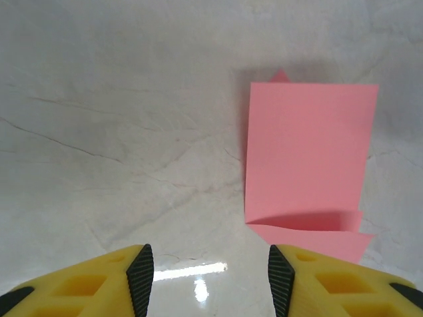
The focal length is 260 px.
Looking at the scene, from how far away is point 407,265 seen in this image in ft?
0.991

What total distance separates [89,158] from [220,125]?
0.086 meters

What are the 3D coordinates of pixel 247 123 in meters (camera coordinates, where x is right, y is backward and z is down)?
(0.027, -0.192, -0.026)

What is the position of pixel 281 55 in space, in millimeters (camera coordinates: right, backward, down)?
(54, -202, -80)

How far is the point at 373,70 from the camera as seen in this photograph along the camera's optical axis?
25.4 cm

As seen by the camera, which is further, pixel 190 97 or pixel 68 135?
pixel 190 97

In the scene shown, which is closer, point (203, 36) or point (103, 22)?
point (103, 22)

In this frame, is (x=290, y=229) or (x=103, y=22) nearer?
(x=103, y=22)

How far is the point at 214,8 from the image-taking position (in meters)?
0.175

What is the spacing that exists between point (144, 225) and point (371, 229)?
0.233 metres

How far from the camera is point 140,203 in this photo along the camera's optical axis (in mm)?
160

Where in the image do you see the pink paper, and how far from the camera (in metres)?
(308, 152), 0.207 metres

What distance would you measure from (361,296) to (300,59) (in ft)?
0.631

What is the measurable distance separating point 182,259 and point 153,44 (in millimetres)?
138

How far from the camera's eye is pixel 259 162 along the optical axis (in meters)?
0.198

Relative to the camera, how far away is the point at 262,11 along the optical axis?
192 mm

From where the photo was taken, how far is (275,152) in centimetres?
20.2

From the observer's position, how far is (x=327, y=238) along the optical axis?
0.214 metres
